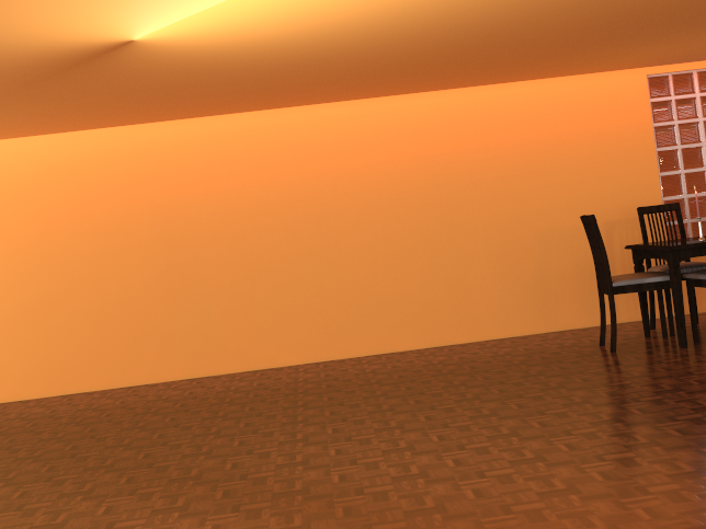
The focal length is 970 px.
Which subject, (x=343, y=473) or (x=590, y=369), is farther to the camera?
(x=590, y=369)

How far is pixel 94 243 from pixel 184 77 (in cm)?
231

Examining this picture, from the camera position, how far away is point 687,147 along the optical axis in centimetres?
683

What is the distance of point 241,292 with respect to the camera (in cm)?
669

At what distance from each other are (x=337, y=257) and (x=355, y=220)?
288mm

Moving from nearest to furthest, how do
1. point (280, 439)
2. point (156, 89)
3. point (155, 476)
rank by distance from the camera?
1. point (155, 476)
2. point (280, 439)
3. point (156, 89)

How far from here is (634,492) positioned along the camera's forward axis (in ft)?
9.72

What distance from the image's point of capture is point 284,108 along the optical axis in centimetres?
667

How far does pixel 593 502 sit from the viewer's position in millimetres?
2921

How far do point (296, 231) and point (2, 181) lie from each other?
2014 mm

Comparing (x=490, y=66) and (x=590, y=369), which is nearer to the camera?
(x=590, y=369)

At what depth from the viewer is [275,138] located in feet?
21.9

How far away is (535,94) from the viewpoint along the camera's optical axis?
6750 millimetres

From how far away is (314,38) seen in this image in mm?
4104

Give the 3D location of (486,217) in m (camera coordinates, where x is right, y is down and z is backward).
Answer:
(0.93, -0.33, -6.76)

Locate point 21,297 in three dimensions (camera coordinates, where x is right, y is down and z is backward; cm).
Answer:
(-224, 22, -662)

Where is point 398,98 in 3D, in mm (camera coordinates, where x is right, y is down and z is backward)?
(317, -1159, -6702)

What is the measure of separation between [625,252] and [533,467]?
375cm

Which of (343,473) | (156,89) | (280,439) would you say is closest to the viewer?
(343,473)

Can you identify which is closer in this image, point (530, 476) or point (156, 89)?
point (530, 476)

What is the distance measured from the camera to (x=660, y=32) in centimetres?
500

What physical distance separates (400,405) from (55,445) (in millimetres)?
1718

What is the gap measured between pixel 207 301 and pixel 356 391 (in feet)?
5.66
